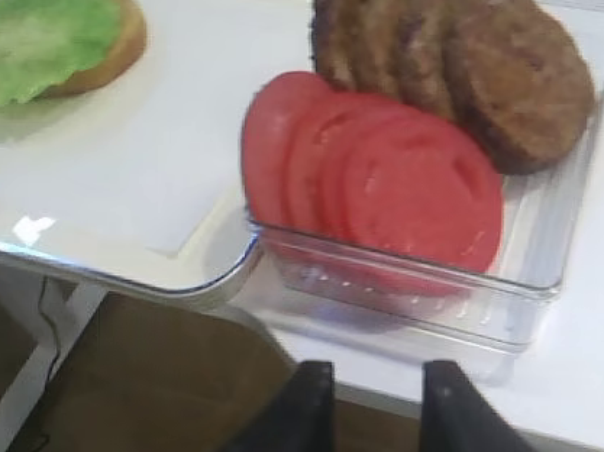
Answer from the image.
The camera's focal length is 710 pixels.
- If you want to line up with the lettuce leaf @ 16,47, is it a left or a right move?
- Left.
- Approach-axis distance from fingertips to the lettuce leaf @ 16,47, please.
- Around 0.324 metres.
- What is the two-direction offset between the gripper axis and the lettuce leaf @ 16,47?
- Left 0.206 metres, then up 0.035 metres.
